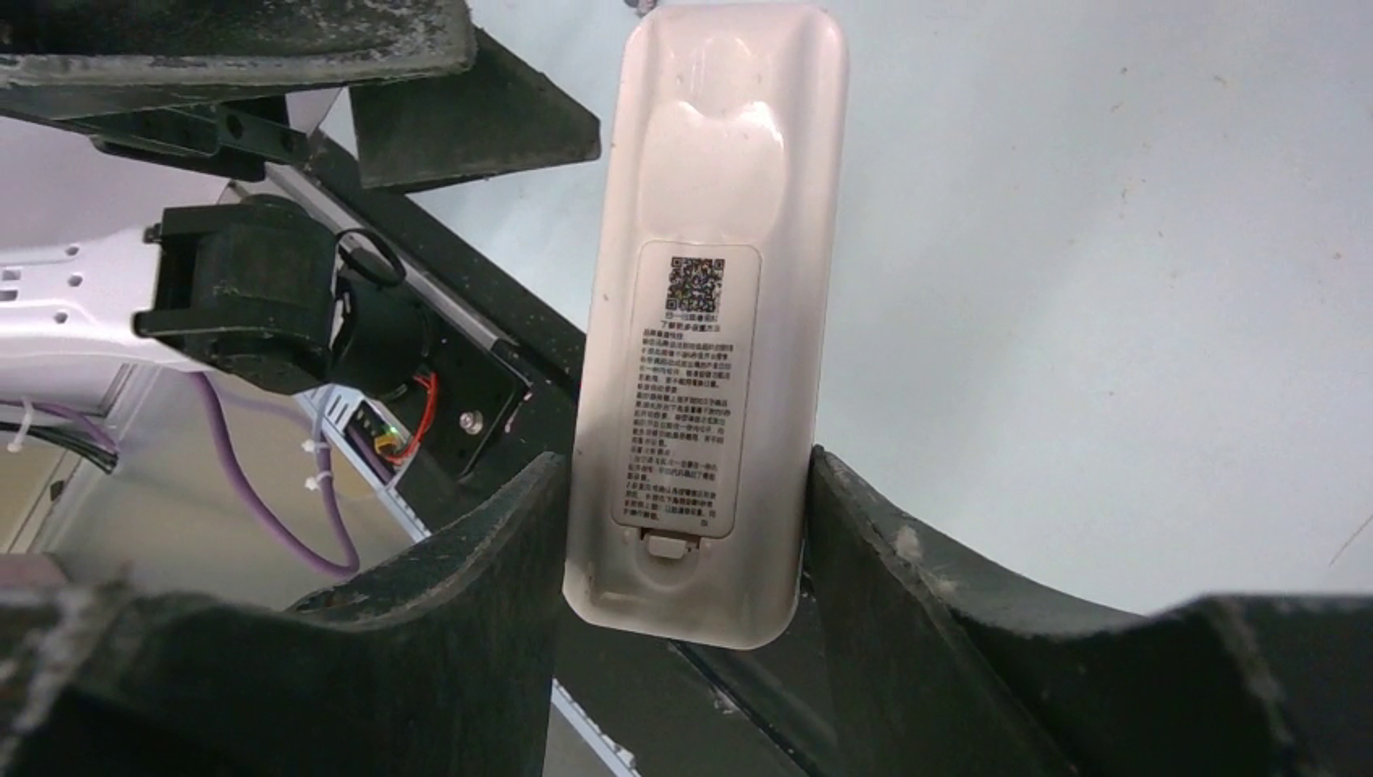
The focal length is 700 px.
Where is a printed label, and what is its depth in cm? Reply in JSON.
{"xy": [698, 279], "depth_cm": 13.2}
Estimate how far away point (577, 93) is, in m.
0.44
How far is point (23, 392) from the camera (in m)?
0.57
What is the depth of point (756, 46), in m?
0.13
